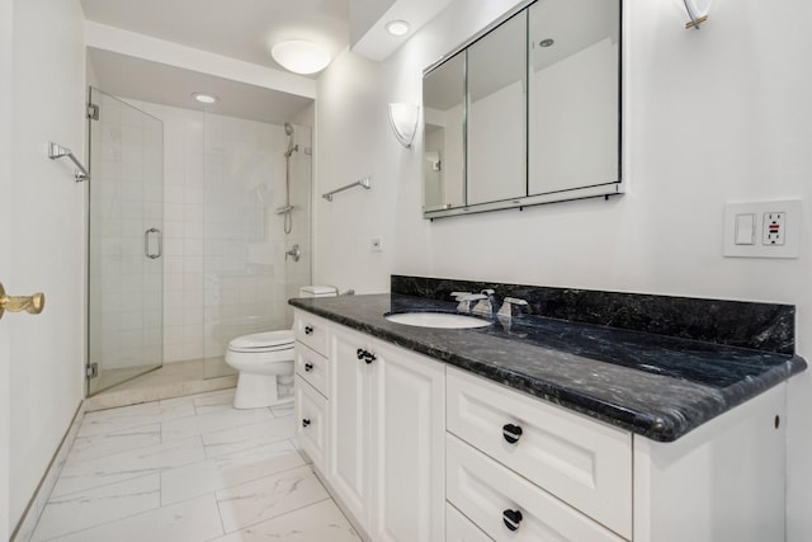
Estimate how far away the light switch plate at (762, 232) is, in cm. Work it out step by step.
Edges: (723, 228), (800, 228)
Physical size ≈ 16.8 cm
Size in the image = 800 - 723 = 77 px
Focal length ≈ 400 px
Depth = focal length × physical size / size in the image = 400 × 16.8 / 77 = 87.3 cm
